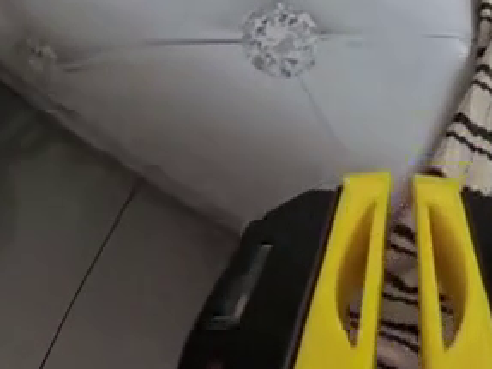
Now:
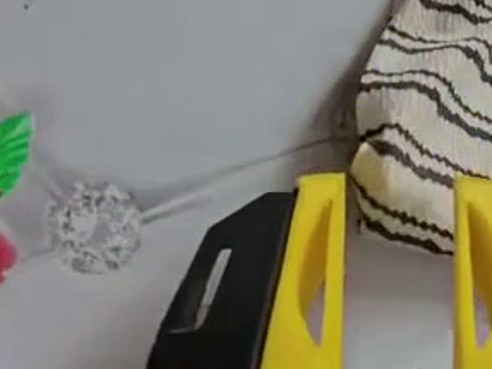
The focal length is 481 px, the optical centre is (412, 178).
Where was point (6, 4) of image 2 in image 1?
out of view
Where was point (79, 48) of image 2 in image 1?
out of view
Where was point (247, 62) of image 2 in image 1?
out of view
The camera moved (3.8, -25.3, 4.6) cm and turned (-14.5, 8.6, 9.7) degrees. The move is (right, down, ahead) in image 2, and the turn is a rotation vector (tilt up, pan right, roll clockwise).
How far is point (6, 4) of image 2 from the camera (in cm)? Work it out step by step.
In image 1: out of view, so can't triangulate
Depth ~ 13.3 cm
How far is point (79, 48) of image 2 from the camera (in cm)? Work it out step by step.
In image 1: out of view, so can't triangulate
Depth ~ 15.0 cm
